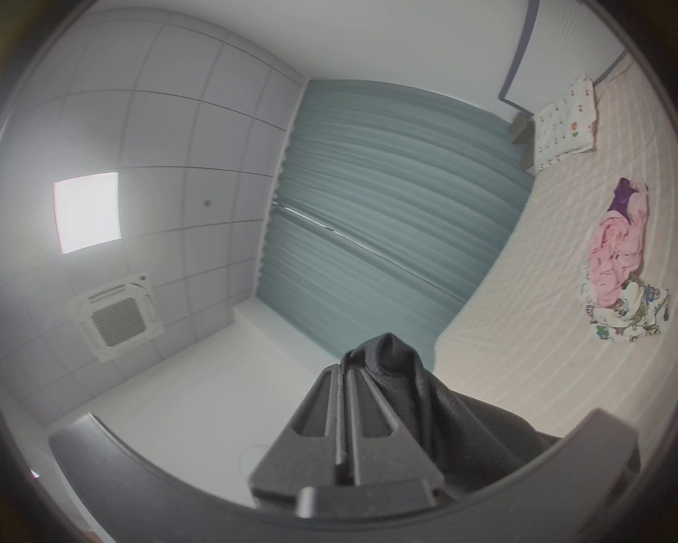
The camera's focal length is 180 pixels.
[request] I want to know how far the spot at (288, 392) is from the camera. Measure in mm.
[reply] ~2159 millimeters
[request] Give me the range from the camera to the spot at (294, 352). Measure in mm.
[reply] ~2397 millimeters
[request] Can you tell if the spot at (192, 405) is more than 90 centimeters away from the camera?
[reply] yes
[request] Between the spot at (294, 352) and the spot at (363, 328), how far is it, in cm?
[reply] ~104.3 centimeters
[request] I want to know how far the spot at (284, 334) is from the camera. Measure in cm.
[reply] ~259.0 centimeters
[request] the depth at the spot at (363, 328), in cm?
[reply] ~219.4 centimeters
